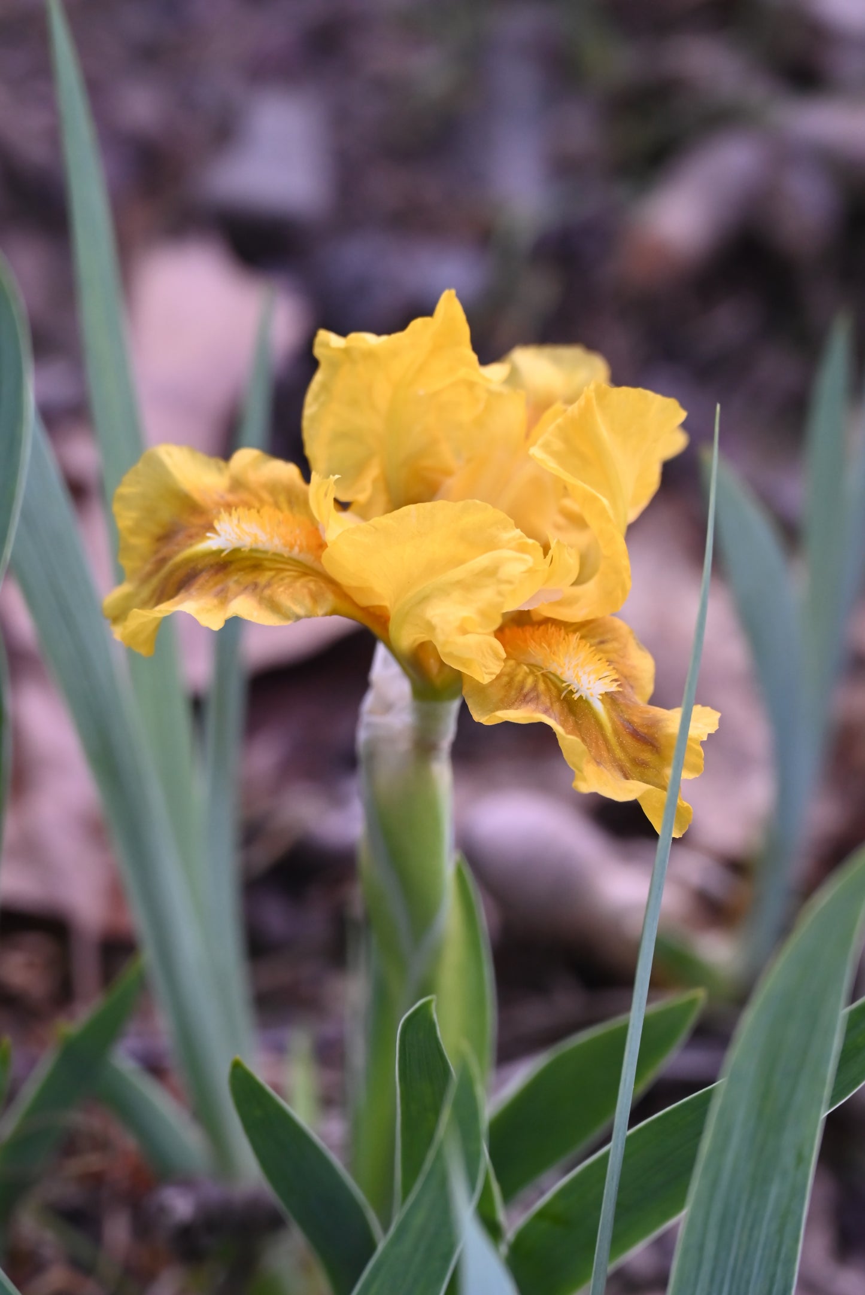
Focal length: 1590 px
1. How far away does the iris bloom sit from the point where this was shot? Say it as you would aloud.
one hundred fifty-two millimetres
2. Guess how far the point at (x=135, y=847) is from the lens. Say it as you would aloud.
one hundred eighty-nine millimetres
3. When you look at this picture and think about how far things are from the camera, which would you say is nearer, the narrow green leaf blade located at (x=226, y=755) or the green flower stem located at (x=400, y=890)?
the green flower stem
